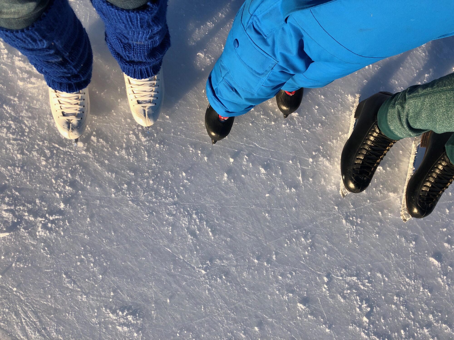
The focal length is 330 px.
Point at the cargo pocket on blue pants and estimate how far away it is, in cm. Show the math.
Pixel: (245, 61)
Edge pixels: (233, 22), (256, 92)
Size in pixels = √((256 - 233)² + (92 - 22)²) = 74 px
Real size ≈ 14.4 cm
Distance from the camera = focal length · real size / size in pixels = 330 · 14.4 / 74 = 64.2 cm
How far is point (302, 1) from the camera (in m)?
0.513
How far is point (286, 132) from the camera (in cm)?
92.1
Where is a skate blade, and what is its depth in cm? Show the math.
Pixel: (352, 124)
Edge pixels: (342, 197), (357, 93)
Size in pixels = √((357 - 342)² + (197 - 93)²) = 105 px
Real size ≈ 30.0 cm
Distance from the camera = focal length · real size / size in pixels = 330 · 30.0 / 105 = 94.3 cm
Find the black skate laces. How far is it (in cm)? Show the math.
Pixel: (371, 152)
Edge pixels: (360, 176), (381, 132)
Size in pixels = √((381 - 360)² + (176 - 132)²) = 49 px
Real size ≈ 12.8 cm
Distance from the camera = focal length · real size / size in pixels = 330 · 12.8 / 49 = 86.2 cm
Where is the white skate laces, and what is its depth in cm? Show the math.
Pixel: (69, 104)
Edge pixels: (52, 93), (83, 111)
Size in pixels = √((83 - 52)² + (111 - 93)²) = 36 px
Real size ≈ 8.6 cm
Distance from the camera = focal length · real size / size in pixels = 330 · 8.6 / 36 = 78.8 cm
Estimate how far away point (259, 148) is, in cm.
91.2
